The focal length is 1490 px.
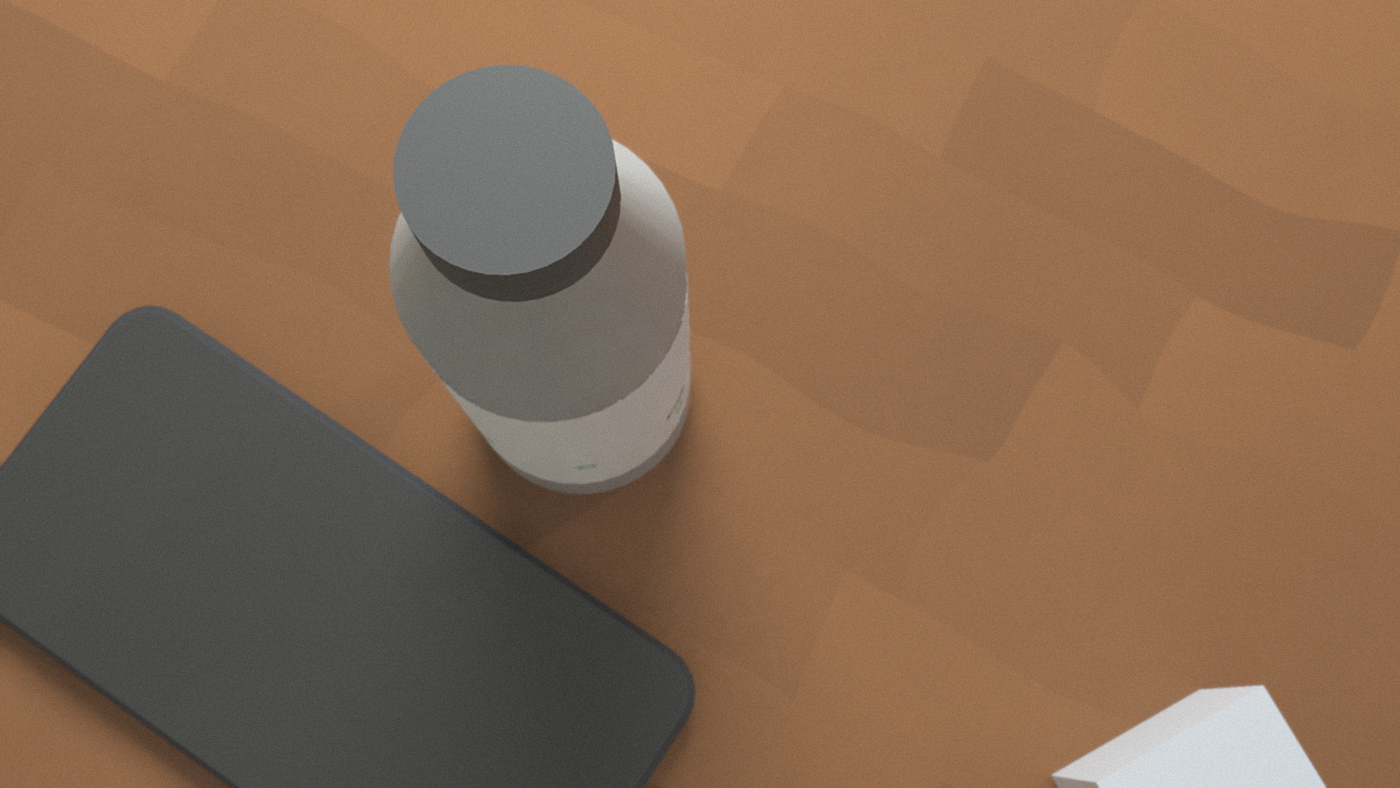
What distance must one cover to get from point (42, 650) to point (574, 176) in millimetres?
185

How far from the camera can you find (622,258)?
8.69 inches

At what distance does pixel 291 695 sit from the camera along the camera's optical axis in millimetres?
310

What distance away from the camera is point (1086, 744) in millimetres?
316

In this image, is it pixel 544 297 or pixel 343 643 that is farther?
pixel 343 643

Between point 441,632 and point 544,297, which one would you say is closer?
point 544,297

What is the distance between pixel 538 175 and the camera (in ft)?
0.659

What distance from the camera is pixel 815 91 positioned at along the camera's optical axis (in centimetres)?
34.8

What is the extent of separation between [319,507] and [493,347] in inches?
4.38

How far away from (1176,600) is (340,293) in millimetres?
196

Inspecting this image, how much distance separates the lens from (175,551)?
1.039 feet

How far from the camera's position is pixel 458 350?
229 millimetres

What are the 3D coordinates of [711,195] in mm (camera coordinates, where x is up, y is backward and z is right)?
(45, -342, 3)

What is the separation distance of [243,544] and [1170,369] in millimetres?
206

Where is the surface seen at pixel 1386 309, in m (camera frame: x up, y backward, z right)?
(0.019, -0.336, 0.154)

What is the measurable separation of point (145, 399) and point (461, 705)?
0.096 metres

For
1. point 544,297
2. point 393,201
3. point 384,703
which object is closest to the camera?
point 544,297

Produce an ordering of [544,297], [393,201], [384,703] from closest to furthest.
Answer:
[544,297]
[384,703]
[393,201]

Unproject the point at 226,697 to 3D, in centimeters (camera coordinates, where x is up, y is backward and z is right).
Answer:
(-6.3, -31.0, -9.8)

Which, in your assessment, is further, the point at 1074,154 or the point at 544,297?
the point at 1074,154

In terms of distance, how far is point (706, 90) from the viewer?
0.348 metres

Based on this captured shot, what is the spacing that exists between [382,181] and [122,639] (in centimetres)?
11.5

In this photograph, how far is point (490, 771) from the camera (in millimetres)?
307
